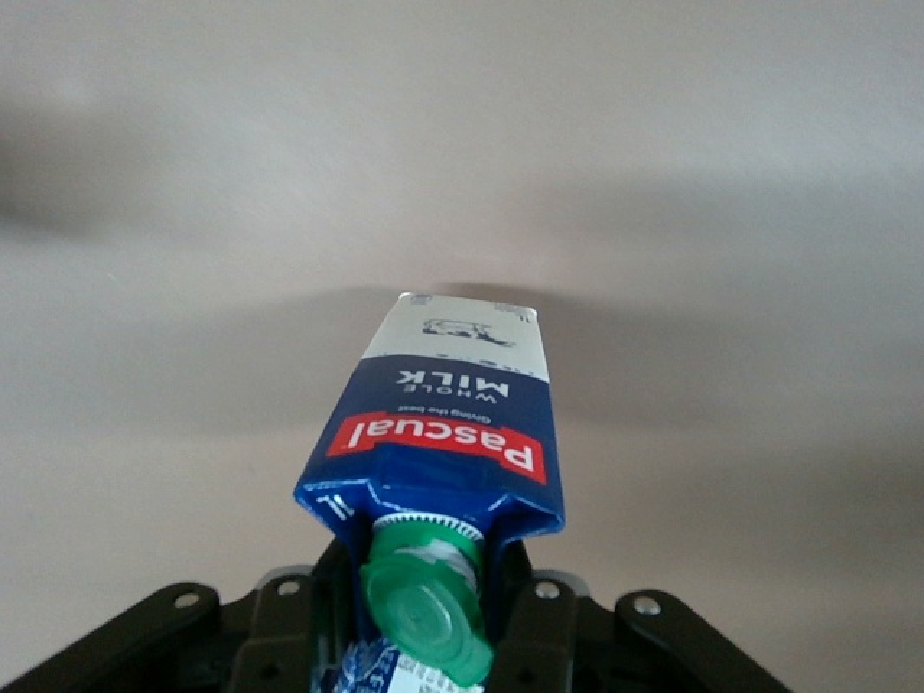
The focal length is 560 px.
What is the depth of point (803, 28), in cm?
31.8
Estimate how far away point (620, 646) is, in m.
0.106
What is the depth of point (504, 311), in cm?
26.6
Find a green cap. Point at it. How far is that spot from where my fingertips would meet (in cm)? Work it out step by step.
Where the fingertips would meet: at (431, 564), depth ≈ 16.4 cm
Green cap: at (425, 607), depth ≈ 12.1 cm
Ahead = object depth - fingertip depth = 12.1 - 16.4 = -4.3 cm
Right of the fingertips ≈ 0.1 cm
Down from the fingertips ≈ -0.7 cm
Straight-line distance = sqrt(ahead^2 + right^2 + down^2) = sqrt((-4.3)^2 + 0.1^2 + (-0.7)^2) = 4.4 cm
